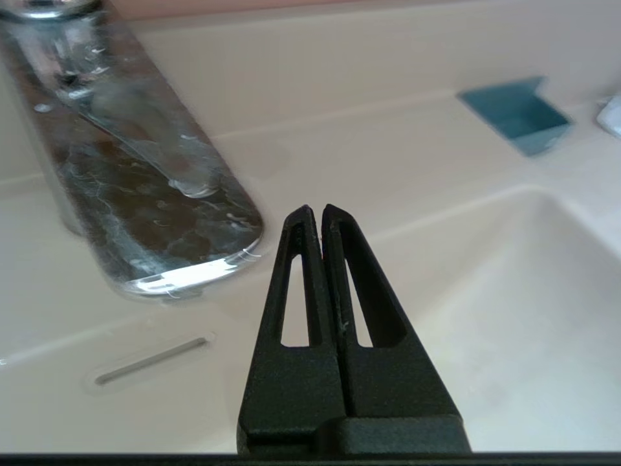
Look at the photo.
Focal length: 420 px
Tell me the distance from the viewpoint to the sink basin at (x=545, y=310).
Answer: 30.5 cm
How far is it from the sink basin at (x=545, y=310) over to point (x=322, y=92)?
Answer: 22.5 cm
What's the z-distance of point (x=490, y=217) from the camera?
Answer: 31.6 cm
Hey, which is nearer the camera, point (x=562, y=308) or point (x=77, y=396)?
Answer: Point (x=77, y=396)
